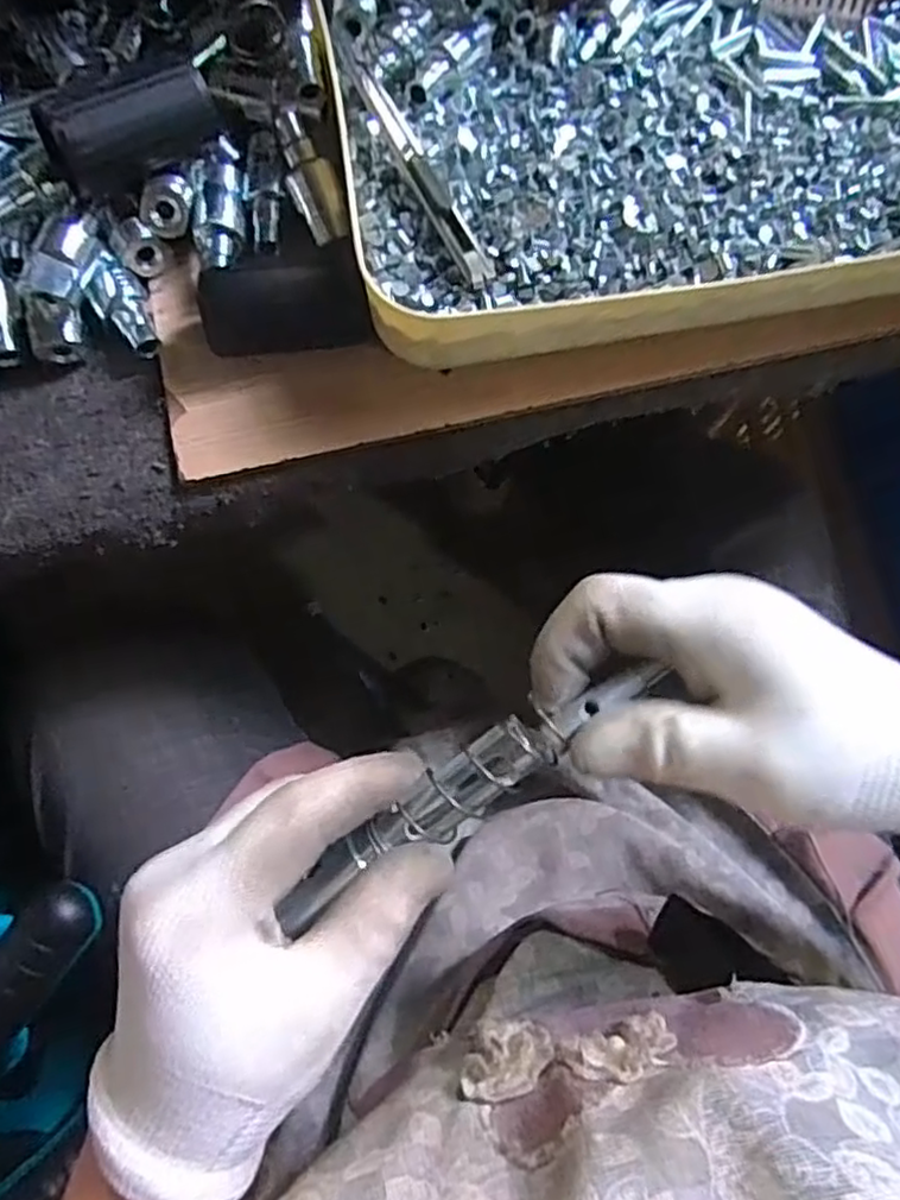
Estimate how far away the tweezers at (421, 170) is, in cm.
30.3
